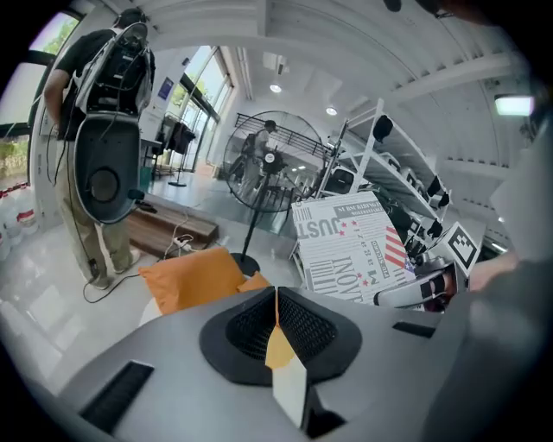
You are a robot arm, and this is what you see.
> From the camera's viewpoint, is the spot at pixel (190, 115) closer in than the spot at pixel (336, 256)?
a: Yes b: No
b: No
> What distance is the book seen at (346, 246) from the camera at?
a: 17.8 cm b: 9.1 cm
a: 17.8 cm
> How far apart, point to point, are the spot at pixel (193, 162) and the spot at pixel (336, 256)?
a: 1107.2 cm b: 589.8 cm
b: 589.8 cm
